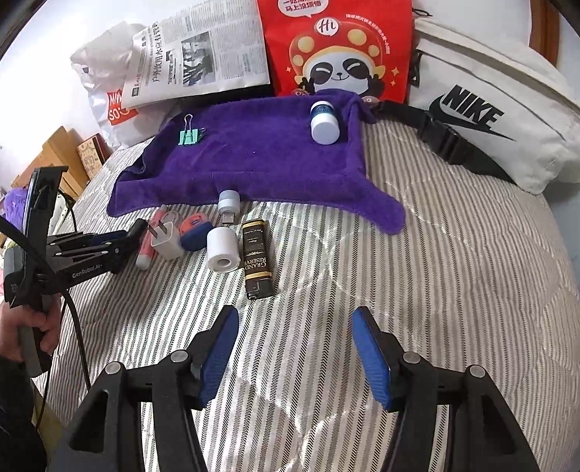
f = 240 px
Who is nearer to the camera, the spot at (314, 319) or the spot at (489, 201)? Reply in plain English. The spot at (314, 319) and the spot at (489, 201) differ in depth, and the closer of them is the spot at (314, 319).
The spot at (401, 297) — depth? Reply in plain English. The z-distance from the camera to the spot at (401, 297) is 170 mm.
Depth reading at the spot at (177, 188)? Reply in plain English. The spot at (177, 188) is at a depth of 255 mm.
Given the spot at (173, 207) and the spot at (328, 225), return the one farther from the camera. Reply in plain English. Between the spot at (173, 207) and the spot at (328, 225), the one lying at greater depth is the spot at (173, 207).
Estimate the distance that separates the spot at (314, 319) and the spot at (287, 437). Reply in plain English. The segment joining the spot at (314, 319) and the spot at (287, 437) has a length of 93 mm.
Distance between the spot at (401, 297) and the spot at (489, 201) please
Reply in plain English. Taking depth into account, the spot at (401, 297) and the spot at (489, 201) are 185 mm apart.
